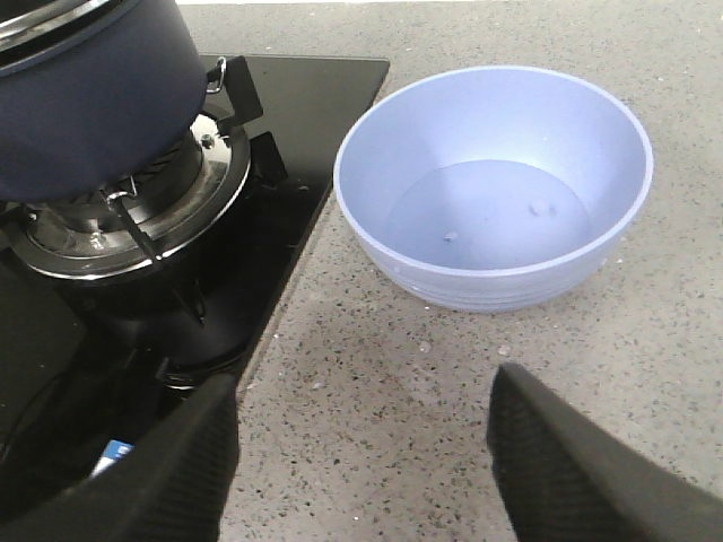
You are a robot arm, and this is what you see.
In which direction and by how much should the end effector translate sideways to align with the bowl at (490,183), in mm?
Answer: 79 right
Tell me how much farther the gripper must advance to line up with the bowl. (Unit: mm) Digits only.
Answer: 231
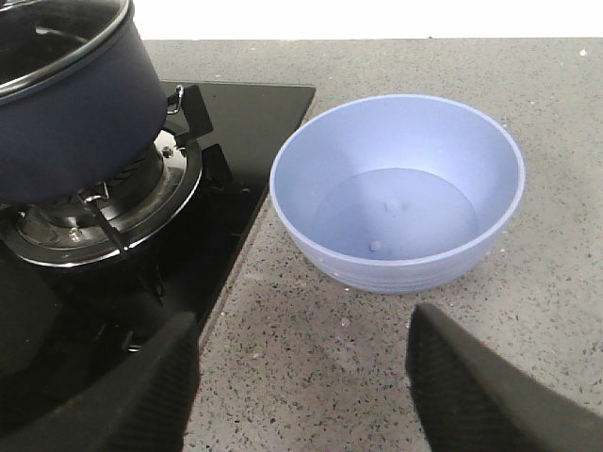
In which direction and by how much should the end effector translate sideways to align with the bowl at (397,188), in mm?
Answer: 72 right
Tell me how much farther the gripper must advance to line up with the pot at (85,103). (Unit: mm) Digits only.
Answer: 190
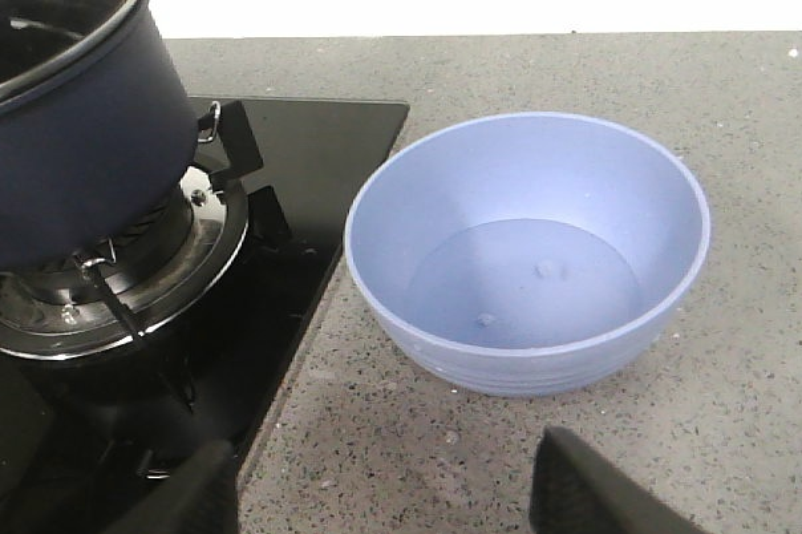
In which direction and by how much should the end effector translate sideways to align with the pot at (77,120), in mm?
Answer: 128 left
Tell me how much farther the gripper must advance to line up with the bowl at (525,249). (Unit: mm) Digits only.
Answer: 230
